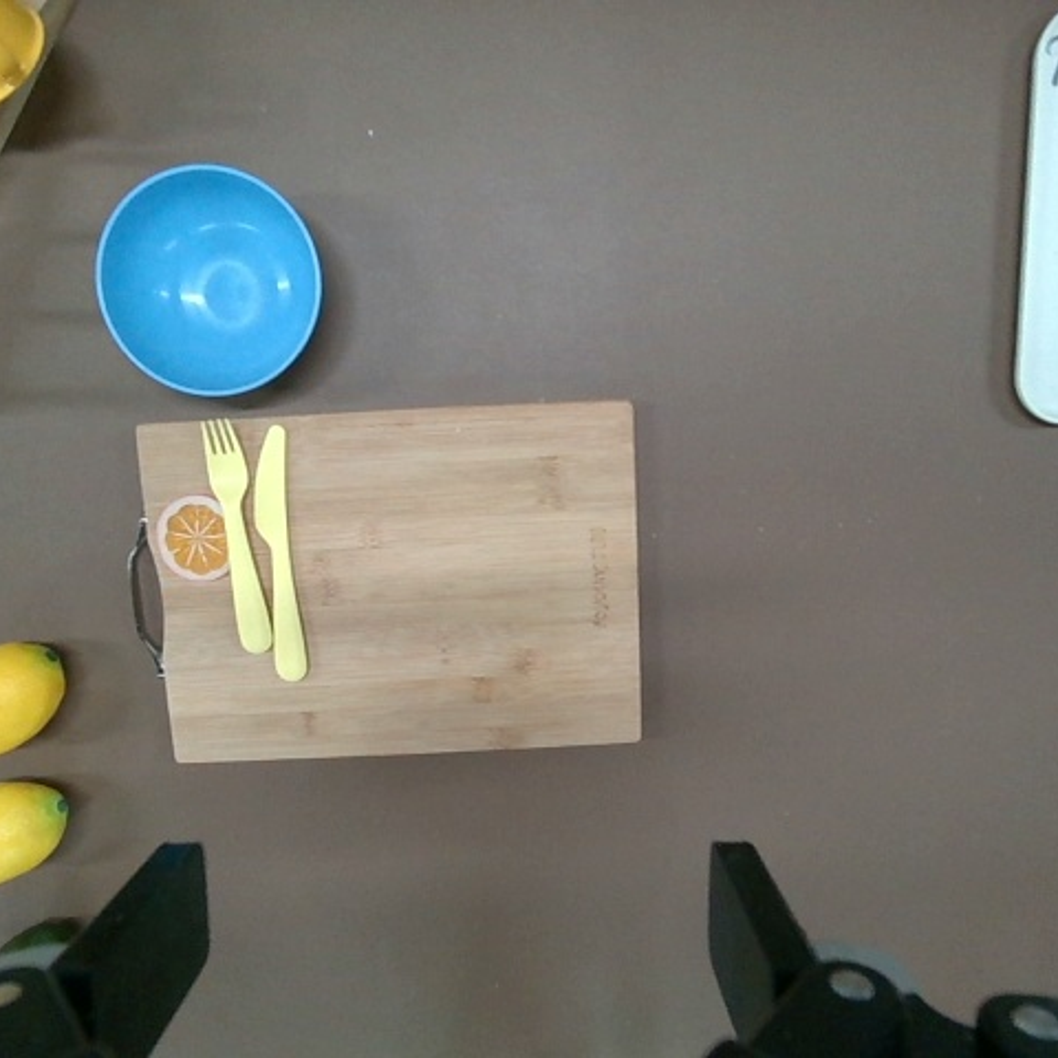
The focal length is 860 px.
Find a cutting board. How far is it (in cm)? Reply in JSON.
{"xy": [466, 549], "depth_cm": 57.7}
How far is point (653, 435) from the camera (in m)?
0.579
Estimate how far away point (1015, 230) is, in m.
0.563
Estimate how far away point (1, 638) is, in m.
0.591
